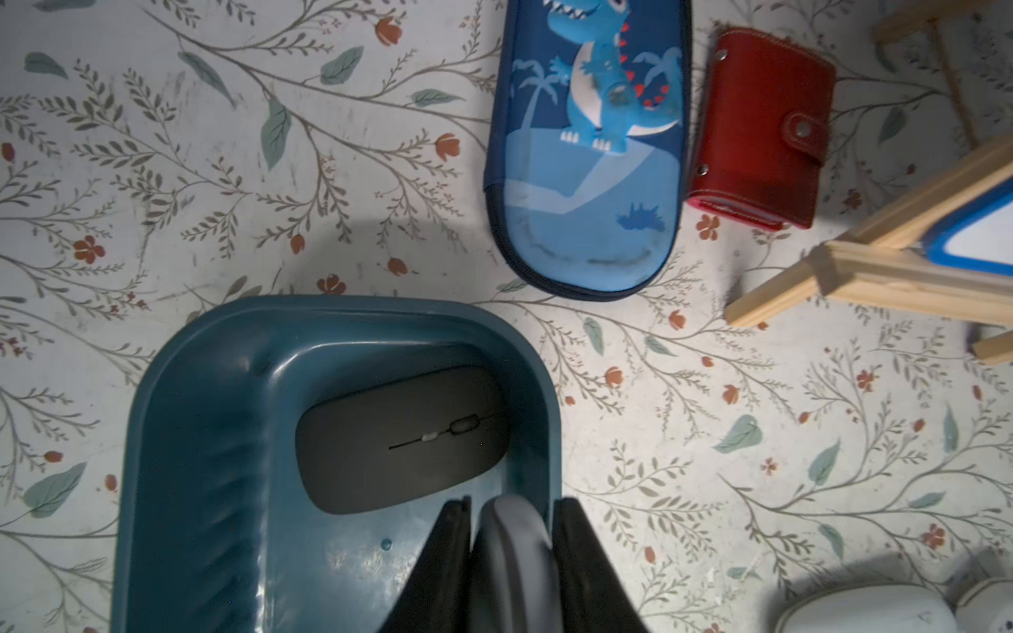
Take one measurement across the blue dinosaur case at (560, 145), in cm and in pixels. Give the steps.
Physical span ≈ 10.5 cm
Opposite edges: (490, 141), (684, 152)
Span in pixels = √((684 - 490)² + (152 - 141)²) = 194 px
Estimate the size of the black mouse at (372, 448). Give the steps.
Physical span ≈ 11.1 cm
Opposite edges: (298, 469), (507, 413)
Span in pixels = √((507 - 298)² + (469 - 413)²) = 216 px
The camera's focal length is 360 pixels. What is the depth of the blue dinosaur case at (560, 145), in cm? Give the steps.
Depth = focal length × physical span / span in pixels = 360 × 10.5 / 194 = 19.5 cm
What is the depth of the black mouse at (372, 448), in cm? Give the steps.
Depth = focal length × physical span / span in pixels = 360 × 11.1 / 216 = 18.5 cm
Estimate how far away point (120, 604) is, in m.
0.13
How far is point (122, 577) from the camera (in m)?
0.13
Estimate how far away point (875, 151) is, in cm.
24.3
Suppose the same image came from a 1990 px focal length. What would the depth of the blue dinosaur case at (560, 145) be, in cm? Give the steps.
Depth = focal length × physical span / span in pixels = 1990 × 10.5 / 194 = 107.7 cm
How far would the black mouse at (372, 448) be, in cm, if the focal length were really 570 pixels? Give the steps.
Depth = focal length × physical span / span in pixels = 570 × 11.1 / 216 = 29.3 cm
